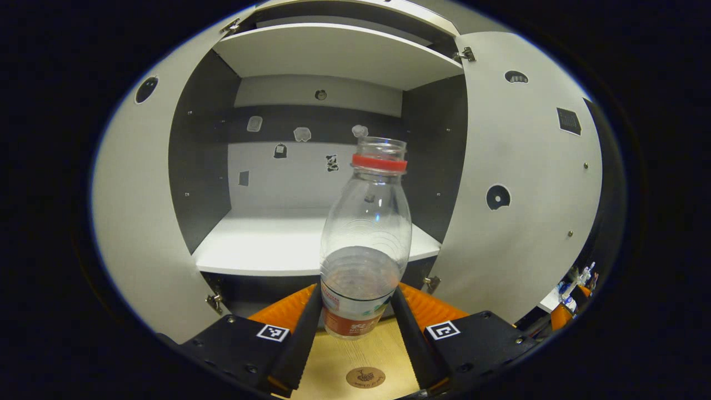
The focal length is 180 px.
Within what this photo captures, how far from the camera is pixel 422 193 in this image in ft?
1.358

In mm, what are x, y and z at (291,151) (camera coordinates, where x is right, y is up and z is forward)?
(-167, 155, 430)

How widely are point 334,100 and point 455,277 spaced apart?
561mm

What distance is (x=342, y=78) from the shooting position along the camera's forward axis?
1.278 ft

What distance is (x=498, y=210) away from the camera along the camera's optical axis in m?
0.204

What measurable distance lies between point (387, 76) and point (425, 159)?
0.283 m

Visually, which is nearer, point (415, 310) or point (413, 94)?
point (415, 310)

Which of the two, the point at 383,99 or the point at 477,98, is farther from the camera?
the point at 383,99

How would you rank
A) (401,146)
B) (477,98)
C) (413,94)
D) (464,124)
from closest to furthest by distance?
(401,146)
(477,98)
(464,124)
(413,94)

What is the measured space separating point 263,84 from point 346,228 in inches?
20.19

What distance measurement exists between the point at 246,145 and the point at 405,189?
1.506 feet

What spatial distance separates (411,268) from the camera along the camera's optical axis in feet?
1.372

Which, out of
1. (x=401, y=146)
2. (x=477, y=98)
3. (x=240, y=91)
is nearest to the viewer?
(x=401, y=146)

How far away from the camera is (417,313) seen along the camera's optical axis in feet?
0.275

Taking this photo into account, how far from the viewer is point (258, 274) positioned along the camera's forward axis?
0.720 feet

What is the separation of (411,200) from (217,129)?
528mm

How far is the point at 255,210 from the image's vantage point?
436mm

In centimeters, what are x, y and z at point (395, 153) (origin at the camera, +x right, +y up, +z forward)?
(2.0, 2.8, 8.2)

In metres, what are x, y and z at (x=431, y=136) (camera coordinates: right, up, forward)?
(0.181, 0.180, 0.365)

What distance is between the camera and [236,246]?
0.855 feet

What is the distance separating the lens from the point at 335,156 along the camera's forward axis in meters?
0.471

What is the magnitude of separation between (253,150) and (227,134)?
0.313ft

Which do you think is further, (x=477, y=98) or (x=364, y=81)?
(x=364, y=81)
